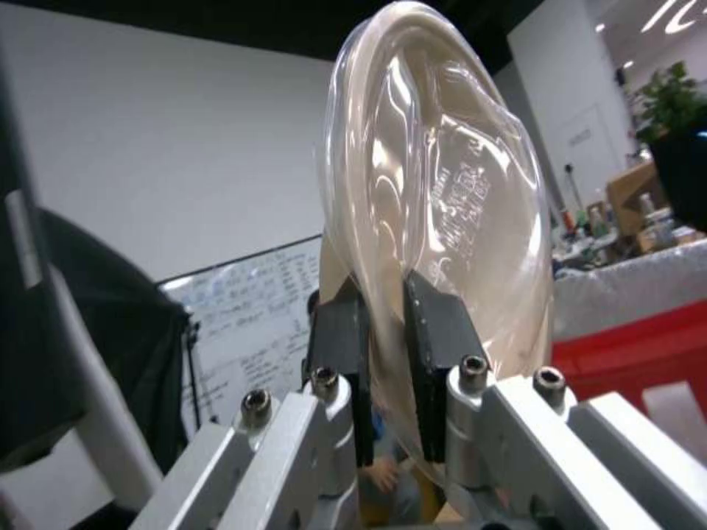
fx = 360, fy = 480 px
Say the depth of the spot at (x=88, y=138). Answer in m. Return JSON.
Answer:
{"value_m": 2.33}
which is deeper the spot at (x=476, y=135) or the spot at (x=230, y=188)
Return JSON.
Answer:
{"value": "spot at (x=230, y=188)"}
Determine whether the spot at (x=492, y=111) is positioned farther from the camera than the spot at (x=651, y=266). Return JSON.
Answer:
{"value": false}
how far away is the spot at (x=88, y=138) from the spot at (x=492, y=111)
Answer in m. Return JSON.
Answer:
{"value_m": 2.86}
